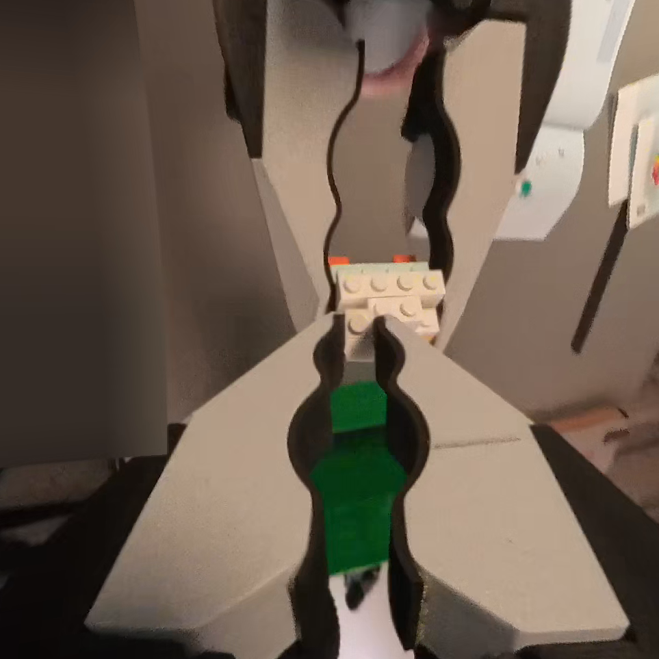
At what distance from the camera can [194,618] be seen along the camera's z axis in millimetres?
64

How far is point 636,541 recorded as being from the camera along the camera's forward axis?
2.76 inches

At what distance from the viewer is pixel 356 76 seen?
153 millimetres

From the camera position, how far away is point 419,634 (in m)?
0.074

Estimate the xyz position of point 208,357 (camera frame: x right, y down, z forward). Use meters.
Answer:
(-0.121, 0.034, 0.572)

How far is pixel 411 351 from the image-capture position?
116 mm

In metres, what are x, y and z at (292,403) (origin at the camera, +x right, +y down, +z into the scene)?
(-0.006, 0.014, 0.100)

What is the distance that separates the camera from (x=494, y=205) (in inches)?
6.60

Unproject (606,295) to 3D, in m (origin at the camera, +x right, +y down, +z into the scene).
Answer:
(0.365, -0.039, 0.706)

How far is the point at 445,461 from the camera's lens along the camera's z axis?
8.6cm

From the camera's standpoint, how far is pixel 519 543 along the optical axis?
7.1 cm

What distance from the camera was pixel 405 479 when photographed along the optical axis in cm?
74.0
